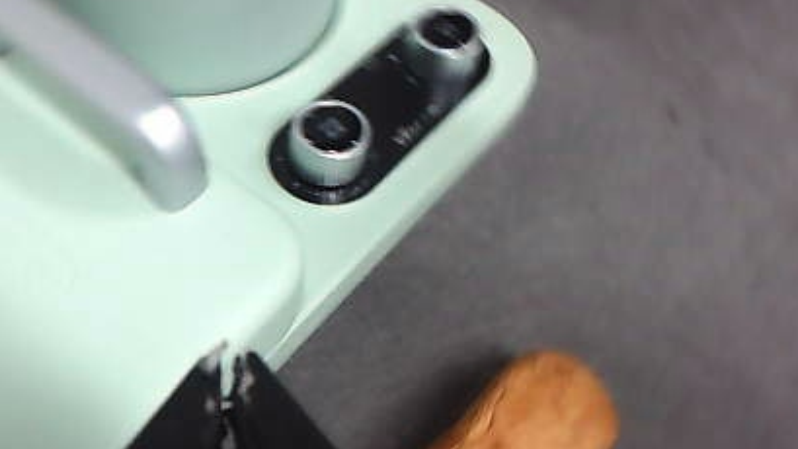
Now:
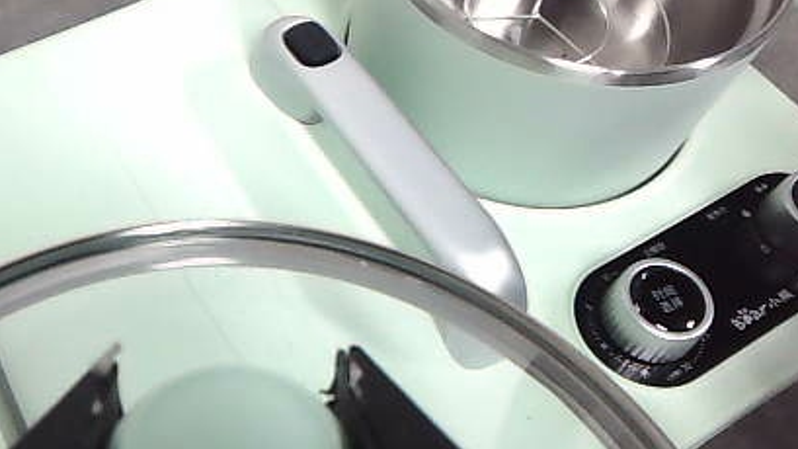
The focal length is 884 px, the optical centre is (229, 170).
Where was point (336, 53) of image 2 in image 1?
out of view
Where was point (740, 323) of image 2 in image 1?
[400, 138]
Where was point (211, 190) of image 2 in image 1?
out of view
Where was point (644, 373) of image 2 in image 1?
[333, 197]
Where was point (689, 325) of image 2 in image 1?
[352, 144]
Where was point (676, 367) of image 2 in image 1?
[355, 185]
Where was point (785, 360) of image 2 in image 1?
[442, 159]
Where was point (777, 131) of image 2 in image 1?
out of view
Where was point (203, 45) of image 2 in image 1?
out of view
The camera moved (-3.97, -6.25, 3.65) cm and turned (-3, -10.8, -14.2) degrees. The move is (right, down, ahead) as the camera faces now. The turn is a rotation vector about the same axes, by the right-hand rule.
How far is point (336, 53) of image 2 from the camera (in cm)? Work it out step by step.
Match in image 1: out of view, so can't triangulate
Estimated depth ≈ 31.5 cm
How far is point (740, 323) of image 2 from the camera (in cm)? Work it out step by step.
Match in image 1: (400, 138)
Lens distortion: small
With the camera's turn undone = (400, 138) rotated by (3, 10.8, 14.2) degrees = (589, 156)
Parallax in y = 156 - 323 = -167 px
Pixels from centre = 156 - 170 = -14 px
Depth = (focal length * move down - pixels from centre * move ahead) / parallax = (884 * (-6.25) - (-14) * 3.65) / (-167) = (-5525 - (-51.1)) / (-167) = -5473.9 / (-167) = 32.8 cm
